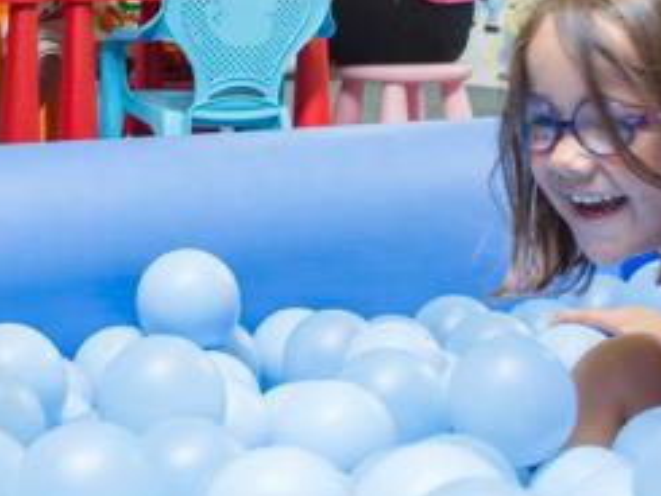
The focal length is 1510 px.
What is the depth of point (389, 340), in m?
1.369
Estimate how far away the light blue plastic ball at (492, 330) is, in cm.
143.2
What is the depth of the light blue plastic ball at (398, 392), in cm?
119.1
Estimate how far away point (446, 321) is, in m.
1.515
